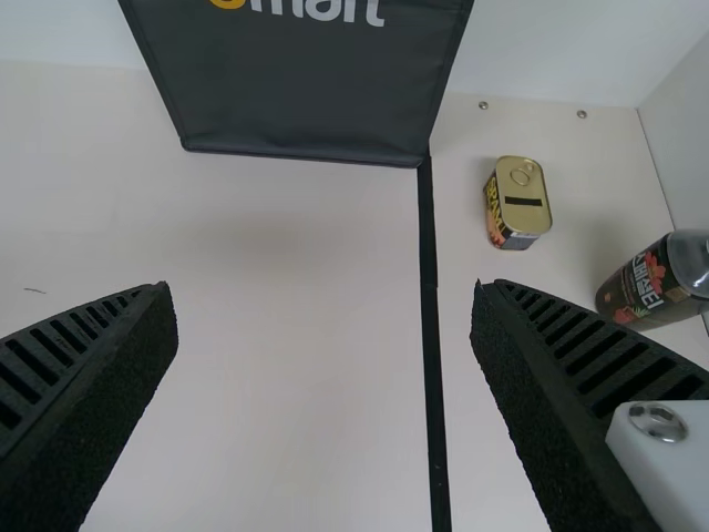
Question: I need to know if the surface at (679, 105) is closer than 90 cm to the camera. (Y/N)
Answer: Y

